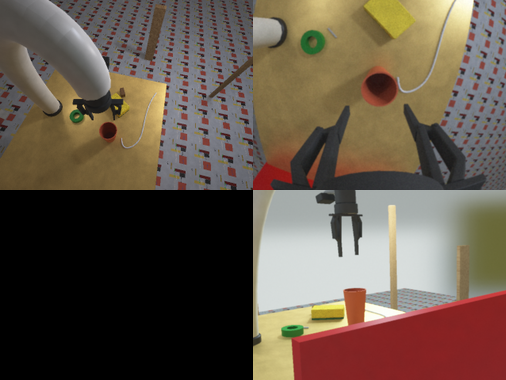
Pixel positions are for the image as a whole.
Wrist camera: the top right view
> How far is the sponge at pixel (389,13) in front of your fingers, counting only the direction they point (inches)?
7.1 inches
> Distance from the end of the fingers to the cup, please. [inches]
7.6 inches
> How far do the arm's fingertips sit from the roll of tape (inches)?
11.1 inches
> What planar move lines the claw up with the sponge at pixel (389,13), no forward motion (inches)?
right 1.2 inches, then up 5.8 inches
